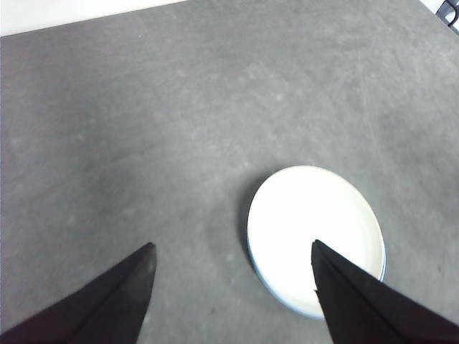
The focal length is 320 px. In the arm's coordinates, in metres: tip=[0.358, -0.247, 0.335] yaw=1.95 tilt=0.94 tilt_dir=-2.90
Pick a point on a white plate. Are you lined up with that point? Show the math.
White plate: pixel (315, 232)
Spot straight below the gripper: (188, 339)
Error right in the image ≈ 0.173 m
Error up in the image ≈ 0.141 m
Image right, in the arm's axes = (cos(yaw), sin(yaw)) = (cos(1.95), sin(1.95)) = (-0.370, 0.929)
Image up, in the arm's axes = (-sin(yaw), cos(yaw)) = (-0.929, -0.370)
Move = error right * image right + error up * image up = 0.173 * (-0.370, 0.929) + 0.141 * (-0.929, -0.370) = (-0.195, 0.109) m
Goal = tip + move = (0.358, -0.247) + (-0.195, 0.109) = (0.163, -0.138) m
Distance to move = sqrt((-0.195)^2 + 0.109^2) = 0.223 m
Lined up (within 0.02 m)? 0.223 >= 0.02, so no
